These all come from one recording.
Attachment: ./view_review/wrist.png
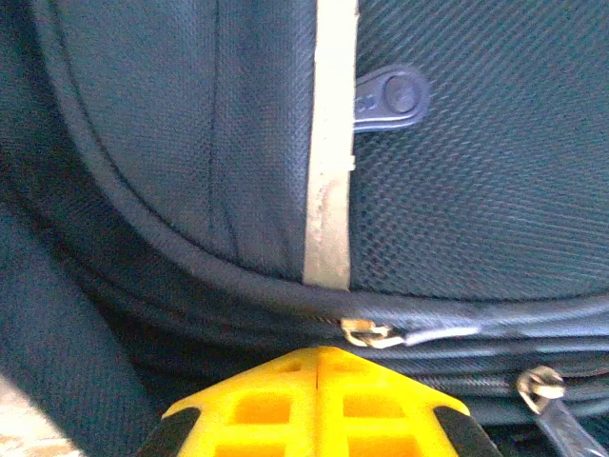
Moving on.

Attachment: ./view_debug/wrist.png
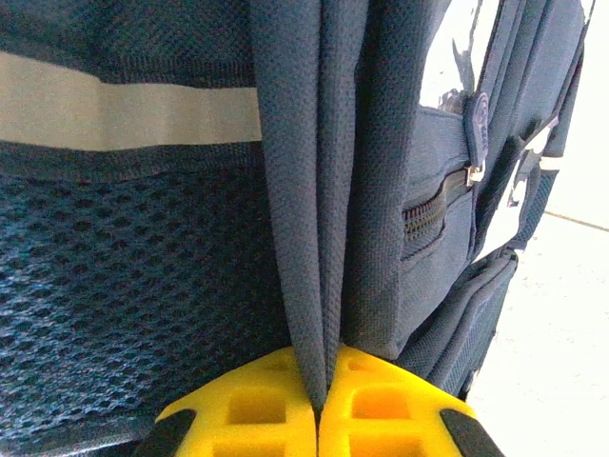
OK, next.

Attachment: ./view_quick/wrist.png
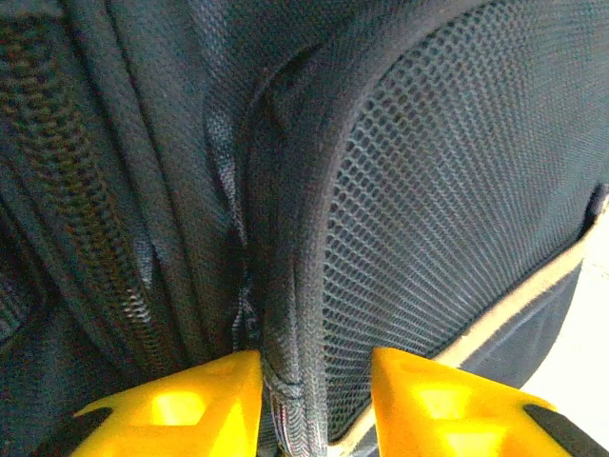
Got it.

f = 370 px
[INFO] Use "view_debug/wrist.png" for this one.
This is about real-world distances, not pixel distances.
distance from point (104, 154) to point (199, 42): 0.9 in
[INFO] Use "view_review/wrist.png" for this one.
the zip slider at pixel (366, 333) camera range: 3.8 in
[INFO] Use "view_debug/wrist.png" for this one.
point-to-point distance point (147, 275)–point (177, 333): 0.6 in
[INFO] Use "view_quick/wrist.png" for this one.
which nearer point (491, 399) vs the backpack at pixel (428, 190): Point (491, 399)
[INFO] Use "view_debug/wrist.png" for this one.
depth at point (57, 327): 2.5 in
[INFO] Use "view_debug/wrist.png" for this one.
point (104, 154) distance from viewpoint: 2.4 in
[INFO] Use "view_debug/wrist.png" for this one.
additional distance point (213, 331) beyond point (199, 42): 0.9 in
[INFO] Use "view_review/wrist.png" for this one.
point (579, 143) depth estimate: 3.6 in
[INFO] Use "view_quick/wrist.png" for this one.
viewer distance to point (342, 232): 2.9 in
